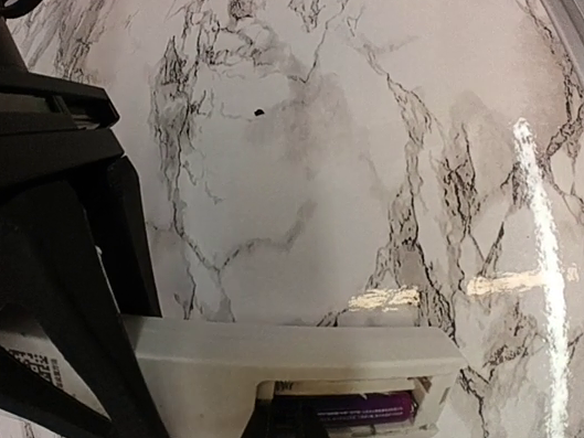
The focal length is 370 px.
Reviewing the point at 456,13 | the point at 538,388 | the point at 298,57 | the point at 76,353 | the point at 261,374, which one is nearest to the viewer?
the point at 76,353

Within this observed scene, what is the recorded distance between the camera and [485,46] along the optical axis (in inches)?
5.55

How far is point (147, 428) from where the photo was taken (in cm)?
7.9

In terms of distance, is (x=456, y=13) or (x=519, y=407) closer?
(x=519, y=407)

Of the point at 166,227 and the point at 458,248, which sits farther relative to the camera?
the point at 166,227

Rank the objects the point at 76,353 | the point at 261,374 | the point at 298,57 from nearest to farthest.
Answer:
the point at 76,353, the point at 261,374, the point at 298,57

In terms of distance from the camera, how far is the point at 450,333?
12.8 cm

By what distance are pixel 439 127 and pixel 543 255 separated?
66mm

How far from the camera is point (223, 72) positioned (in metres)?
0.195

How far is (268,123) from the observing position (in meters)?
0.176

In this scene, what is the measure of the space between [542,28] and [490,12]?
0.026m

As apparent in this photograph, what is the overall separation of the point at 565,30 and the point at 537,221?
0.310ft

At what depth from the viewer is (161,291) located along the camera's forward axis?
18.3cm

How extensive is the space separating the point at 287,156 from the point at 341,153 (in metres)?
0.026

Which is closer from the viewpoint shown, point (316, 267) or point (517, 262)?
point (517, 262)

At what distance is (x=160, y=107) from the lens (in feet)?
0.687

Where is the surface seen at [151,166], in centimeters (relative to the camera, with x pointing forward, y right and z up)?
(20.2, -8.0, 3.1)

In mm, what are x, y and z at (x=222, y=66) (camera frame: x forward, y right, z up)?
(196, -39, 86)

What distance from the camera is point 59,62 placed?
285mm

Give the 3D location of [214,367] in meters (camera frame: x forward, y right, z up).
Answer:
(0.083, -0.018, -0.035)

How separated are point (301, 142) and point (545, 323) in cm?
12.9

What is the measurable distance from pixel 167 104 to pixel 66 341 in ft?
0.578

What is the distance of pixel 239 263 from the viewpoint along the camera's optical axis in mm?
169
